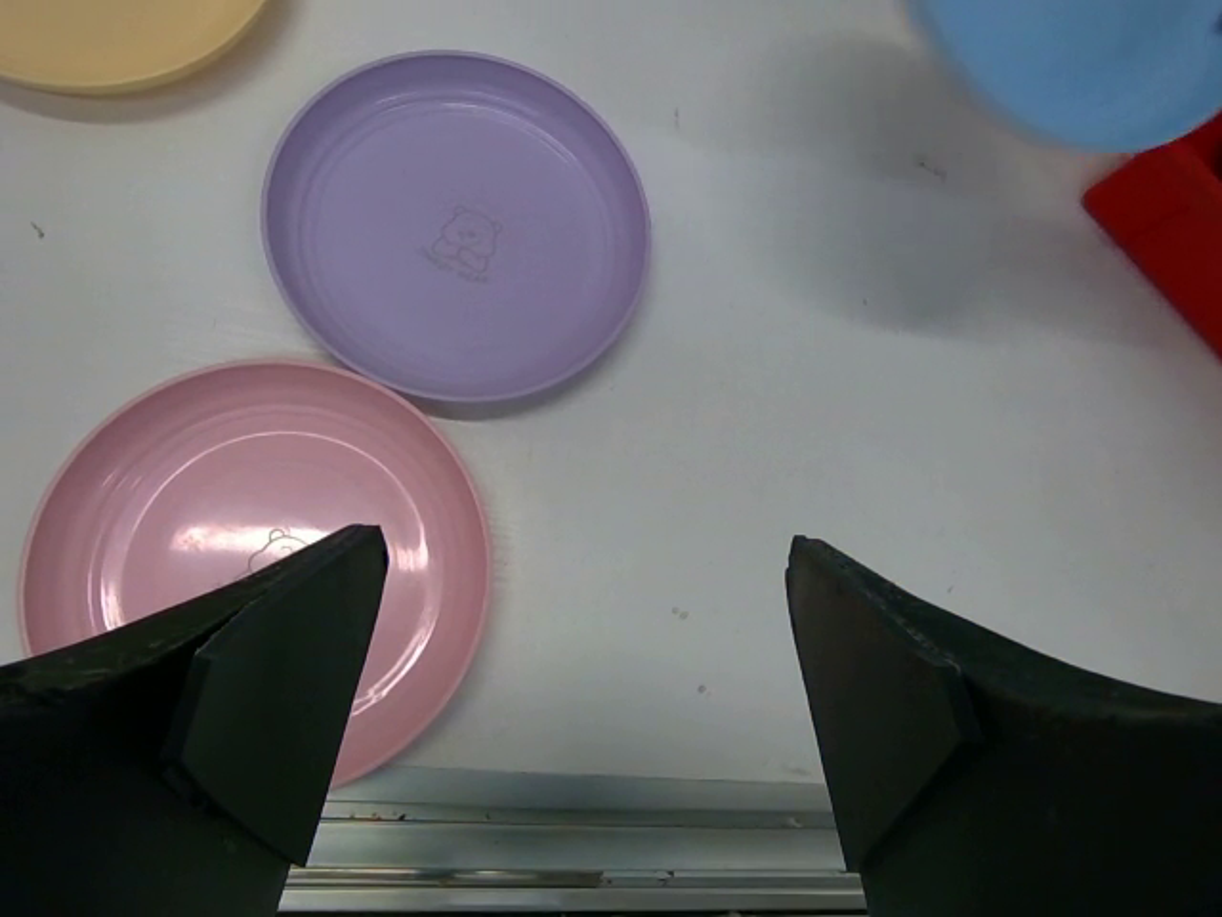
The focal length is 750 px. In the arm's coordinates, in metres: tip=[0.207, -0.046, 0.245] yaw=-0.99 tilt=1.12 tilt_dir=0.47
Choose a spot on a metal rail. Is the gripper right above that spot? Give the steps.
Metal rail: at (575, 841)
Going straight down, the gripper lands at: (493, 603)
Error right in the image: about 0.045 m
Error up in the image: about -0.115 m
Image right, in the arm's axes = (cos(yaw), sin(yaw)) = (cos(-0.99), sin(-0.99)) = (0.549, -0.836)
Image up, in the arm's axes = (-sin(yaw), cos(yaw)) = (0.836, 0.549)
Move = error right * image right + error up * image up = 0.045 * (0.549, -0.836) + (-0.115) * (0.836, 0.549) = (-0.071, -0.101) m
Target = tip + move = (0.207, -0.046) + (-0.071, -0.101) = (0.136, -0.147) m
Distance to move = sqrt((-0.071)^2 + (-0.101)^2) = 0.123 m
Lined up (within 0.02 m)? 0.123 >= 0.02, so no
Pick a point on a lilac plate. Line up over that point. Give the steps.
Lilac plate: at (461, 218)
Going straight down, the gripper lands at: (493, 603)
Error right in the image: about -0.027 m
Error up in the image: about 0.207 m
Image right, in the arm's axes = (cos(yaw), sin(yaw)) = (cos(-0.99), sin(-0.99)) = (0.549, -0.836)
Image up, in the arm's axes = (-sin(yaw), cos(yaw)) = (0.836, 0.549)
Move = error right * image right + error up * image up = -0.027 * (0.549, -0.836) + 0.207 * (0.836, 0.549) = (0.158, 0.136) m
Target = tip + move = (0.207, -0.046) + (0.158, 0.136) = (0.365, 0.090) m
Distance to move = sqrt(0.158^2 + 0.136^2) = 0.208 m
Lined up before the move (within 0.02 m)? 0.208 >= 0.02, so no
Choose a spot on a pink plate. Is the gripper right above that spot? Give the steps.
Pink plate: at (231, 537)
Going straight down, the gripper lands at: (493, 603)
Error right in the image: about -0.124 m
Error up in the image: about 0.028 m
Image right, in the arm's axes = (cos(yaw), sin(yaw)) = (cos(-0.99), sin(-0.99)) = (0.549, -0.836)
Image up, in the arm's axes = (-sin(yaw), cos(yaw)) = (0.836, 0.549)
Move = error right * image right + error up * image up = -0.124 * (0.549, -0.836) + 0.028 * (0.836, 0.549) = (-0.045, 0.119) m
Target = tip + move = (0.207, -0.046) + (-0.045, 0.119) = (0.162, 0.073) m
Distance to move = sqrt((-0.045)^2 + 0.119^2) = 0.127 m
Lined up (within 0.02 m)? 0.127 >= 0.02, so no
